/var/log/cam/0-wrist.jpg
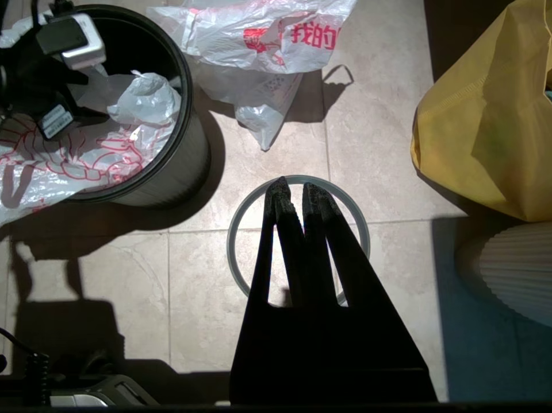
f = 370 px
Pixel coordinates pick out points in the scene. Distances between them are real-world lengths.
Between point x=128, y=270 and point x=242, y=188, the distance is 0.252 metres.
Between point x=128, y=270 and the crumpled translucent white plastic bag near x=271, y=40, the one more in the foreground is the crumpled translucent white plastic bag near x=271, y=40.
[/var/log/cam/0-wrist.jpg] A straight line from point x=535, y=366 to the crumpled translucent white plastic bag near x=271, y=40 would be 0.643 metres long.
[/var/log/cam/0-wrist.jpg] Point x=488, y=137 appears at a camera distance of 0.510 metres.
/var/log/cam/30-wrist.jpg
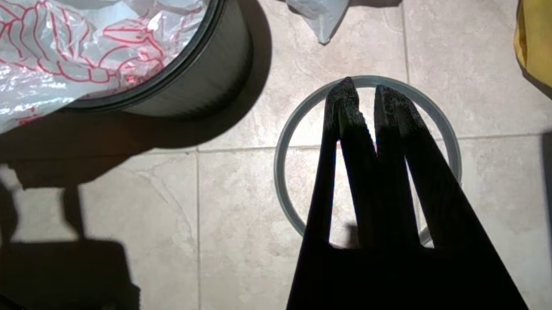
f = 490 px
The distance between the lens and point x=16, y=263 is 0.721 metres.
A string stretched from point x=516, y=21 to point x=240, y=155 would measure 0.425 metres.
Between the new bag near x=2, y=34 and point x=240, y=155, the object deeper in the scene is point x=240, y=155.
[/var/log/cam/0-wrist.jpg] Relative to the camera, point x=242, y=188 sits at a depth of 0.682 metres.
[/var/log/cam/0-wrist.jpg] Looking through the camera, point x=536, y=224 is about 0.528 metres away.
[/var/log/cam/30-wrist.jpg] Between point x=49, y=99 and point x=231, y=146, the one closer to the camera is point x=49, y=99.
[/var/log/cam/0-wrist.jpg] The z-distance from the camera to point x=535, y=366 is 0.593 metres.
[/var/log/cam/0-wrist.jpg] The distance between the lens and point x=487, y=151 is 0.523 metres.
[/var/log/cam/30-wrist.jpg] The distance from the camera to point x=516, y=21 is 0.619 metres.
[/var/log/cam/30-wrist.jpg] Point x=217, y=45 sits 0.452 metres from the camera.
